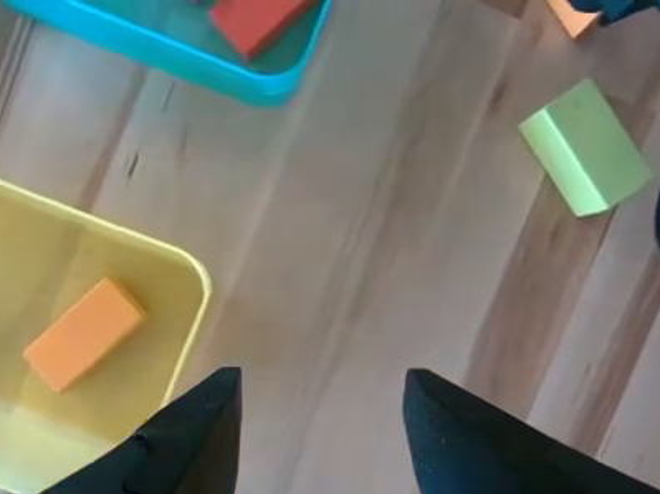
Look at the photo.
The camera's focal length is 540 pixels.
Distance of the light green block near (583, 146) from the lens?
10.3 inches
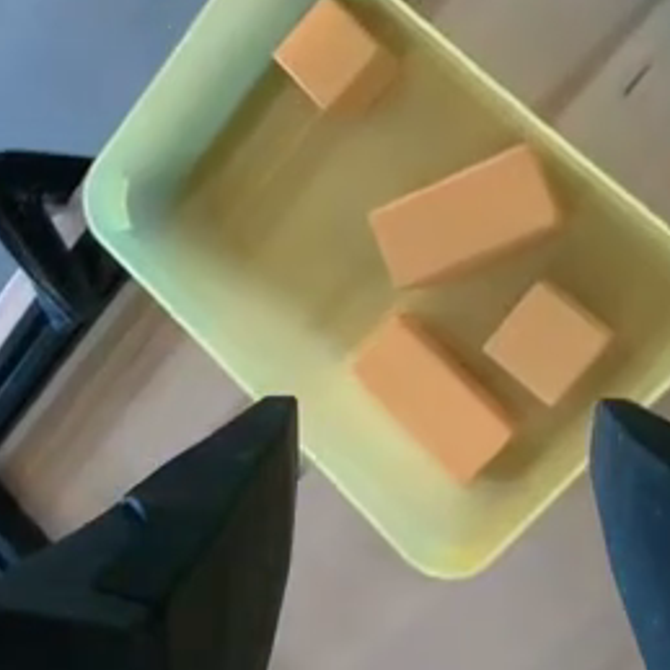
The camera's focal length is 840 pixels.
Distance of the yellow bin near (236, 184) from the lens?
13.4 inches
